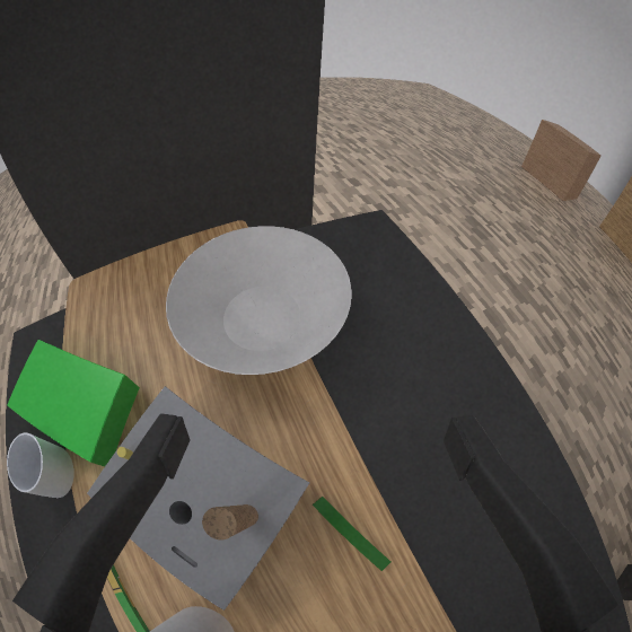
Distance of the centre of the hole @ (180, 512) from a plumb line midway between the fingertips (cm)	9.3
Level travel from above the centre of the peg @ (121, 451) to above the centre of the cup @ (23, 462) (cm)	11.9
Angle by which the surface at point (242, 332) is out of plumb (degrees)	90
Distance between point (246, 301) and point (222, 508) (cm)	21.7
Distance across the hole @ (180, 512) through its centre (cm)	1.6
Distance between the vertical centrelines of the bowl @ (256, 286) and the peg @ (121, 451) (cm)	16.7
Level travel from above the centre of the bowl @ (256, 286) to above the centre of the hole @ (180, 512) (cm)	18.4
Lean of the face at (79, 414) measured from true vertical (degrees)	90
